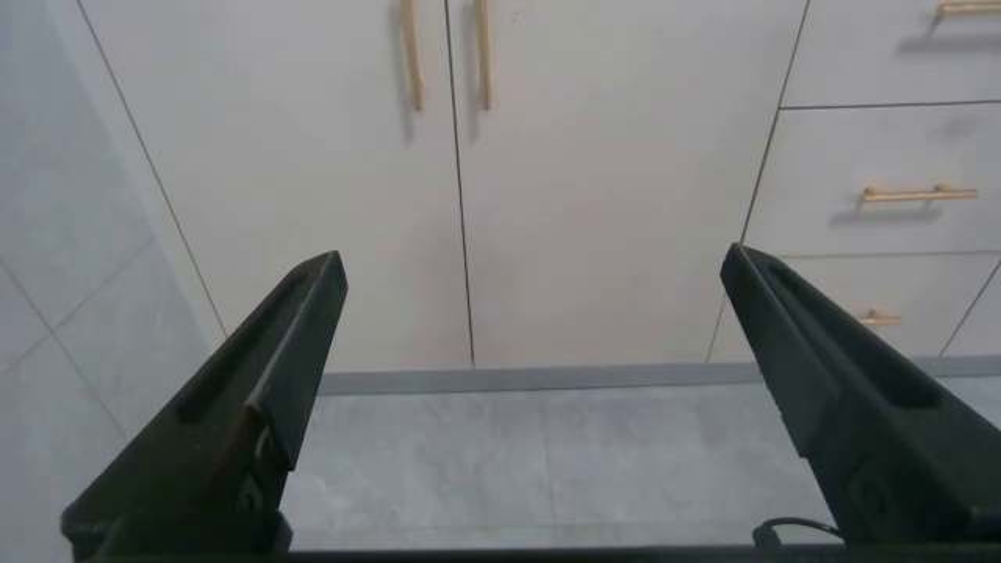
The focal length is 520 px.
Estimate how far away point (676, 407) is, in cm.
97.6
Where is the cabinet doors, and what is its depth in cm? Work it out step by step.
Pixel: (609, 157)
Opposite edges: (463, 183), (753, 183)
Apparent size = 753 - 463 = 290 px
Actual size ≈ 39.6 cm
Distance = focal length × actual size / apparent size = 520 × 39.6 / 290 = 71.0 cm
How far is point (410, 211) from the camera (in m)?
0.721
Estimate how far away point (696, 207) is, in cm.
72.4
